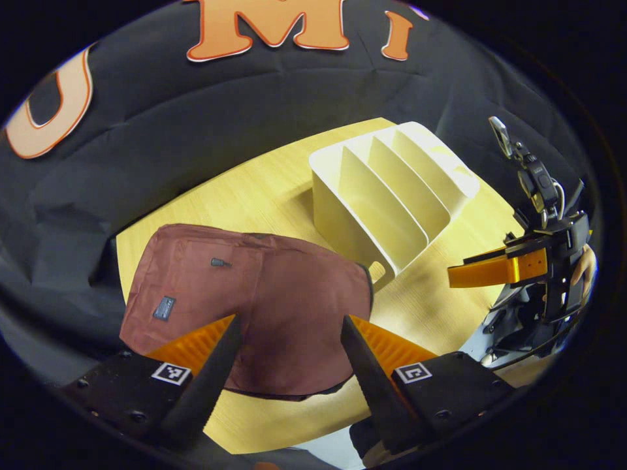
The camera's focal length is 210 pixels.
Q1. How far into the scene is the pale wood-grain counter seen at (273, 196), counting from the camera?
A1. 18.9 in

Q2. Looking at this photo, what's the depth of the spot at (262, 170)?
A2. 20.3 in

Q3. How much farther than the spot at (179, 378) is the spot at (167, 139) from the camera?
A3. 9.3 in

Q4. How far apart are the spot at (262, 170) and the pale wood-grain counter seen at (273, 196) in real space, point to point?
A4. 4.1 in

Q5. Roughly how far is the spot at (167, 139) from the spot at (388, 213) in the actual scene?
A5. 16.9 in

